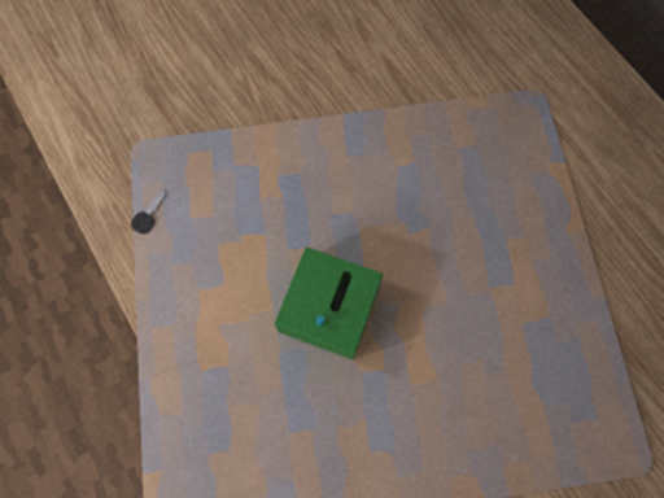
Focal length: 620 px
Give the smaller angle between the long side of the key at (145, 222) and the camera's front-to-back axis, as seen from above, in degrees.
31

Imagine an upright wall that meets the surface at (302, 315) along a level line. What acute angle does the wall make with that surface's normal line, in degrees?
0

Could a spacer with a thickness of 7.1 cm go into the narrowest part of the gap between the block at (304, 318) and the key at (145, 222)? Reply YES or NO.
YES

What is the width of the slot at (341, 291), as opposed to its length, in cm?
0.9

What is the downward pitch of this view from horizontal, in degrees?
71

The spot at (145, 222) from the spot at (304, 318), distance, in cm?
18.6

